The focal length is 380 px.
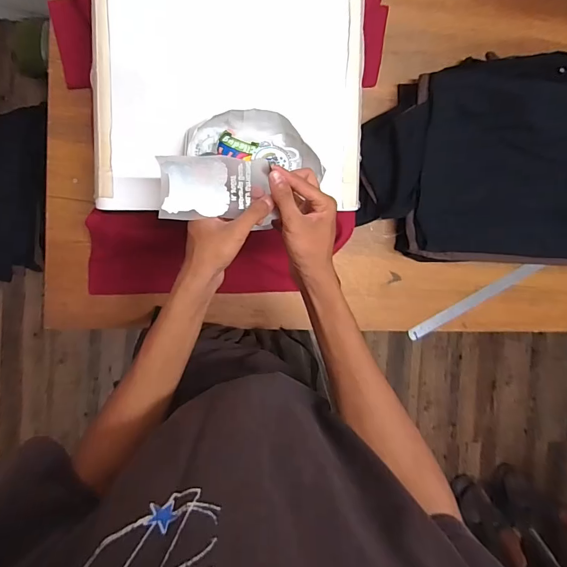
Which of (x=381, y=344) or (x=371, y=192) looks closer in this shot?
(x=371, y=192)

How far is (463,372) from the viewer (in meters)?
1.86

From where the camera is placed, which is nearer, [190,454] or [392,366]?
[190,454]

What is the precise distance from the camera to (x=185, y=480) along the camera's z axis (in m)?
0.28

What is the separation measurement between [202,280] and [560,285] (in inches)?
32.63

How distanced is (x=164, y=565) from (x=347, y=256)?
62.0 centimetres

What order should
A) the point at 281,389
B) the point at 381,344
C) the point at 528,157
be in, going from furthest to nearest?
the point at 381,344 > the point at 528,157 > the point at 281,389

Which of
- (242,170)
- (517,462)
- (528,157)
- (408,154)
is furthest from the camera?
(517,462)

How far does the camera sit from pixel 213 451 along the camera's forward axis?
0.31m

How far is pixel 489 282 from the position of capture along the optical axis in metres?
0.86

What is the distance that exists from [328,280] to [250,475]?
0.683ft

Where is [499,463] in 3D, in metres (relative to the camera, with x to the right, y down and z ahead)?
(0.920, 0.755, 1.926)

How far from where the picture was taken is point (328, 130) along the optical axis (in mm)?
567

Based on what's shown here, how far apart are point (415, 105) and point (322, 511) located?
65.5 centimetres

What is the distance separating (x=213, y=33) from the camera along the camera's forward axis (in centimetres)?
51.1

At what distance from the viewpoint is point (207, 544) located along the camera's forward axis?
24.3 centimetres

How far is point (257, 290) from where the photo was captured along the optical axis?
760 millimetres

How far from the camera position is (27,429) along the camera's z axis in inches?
57.31

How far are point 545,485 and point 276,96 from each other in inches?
85.24

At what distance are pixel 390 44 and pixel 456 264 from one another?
46.3cm

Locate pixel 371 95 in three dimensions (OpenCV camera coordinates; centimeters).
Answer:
(16.8, -36.8, 71.3)

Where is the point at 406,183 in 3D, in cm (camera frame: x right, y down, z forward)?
(22.4, -19.3, 71.9)

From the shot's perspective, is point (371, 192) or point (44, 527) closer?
point (44, 527)
